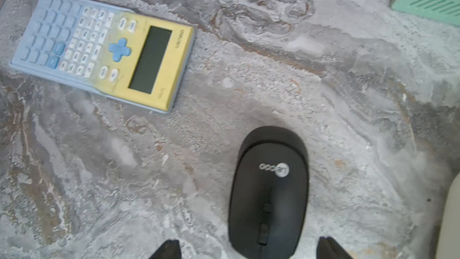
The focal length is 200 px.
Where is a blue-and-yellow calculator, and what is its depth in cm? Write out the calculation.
Position in the image: (101, 49)
Endpoints: (27, 25), (183, 72)
Size in the image = sqrt((183 - 27)^2 + (72 - 25)^2) = 163 px
True size ≈ 15.8 cm
Distance = focal length * true size / size in the image = 200 * 15.8 / 163 = 19.4 cm
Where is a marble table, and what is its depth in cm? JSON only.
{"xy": [370, 104], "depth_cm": 17.6}
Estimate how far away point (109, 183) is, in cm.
17.8
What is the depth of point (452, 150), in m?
0.166
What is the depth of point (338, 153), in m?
0.171
